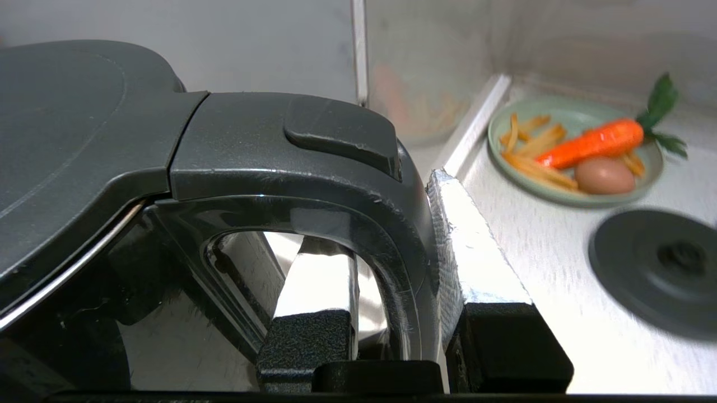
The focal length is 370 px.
The estimated depth of the spot at (585, 101) from the camera is 48.8 cm.
Relative to the camera, the spot at (541, 191) sits at a depth of 41.2 cm.
Between the spot at (666, 97) and the spot at (540, 262), the object deeper in the scene is the spot at (666, 97).
As the crow flies, the spot at (540, 262) to the spot at (666, 97) is 26.2 cm.
The camera sees the spot at (633, 348) at a depth of 30.2 cm.
Going straight from the spot at (540, 130) to the spot at (541, 191) covers 11.6 cm.
From where the picture was taken, the spot at (540, 130) is about 48.3 cm away.
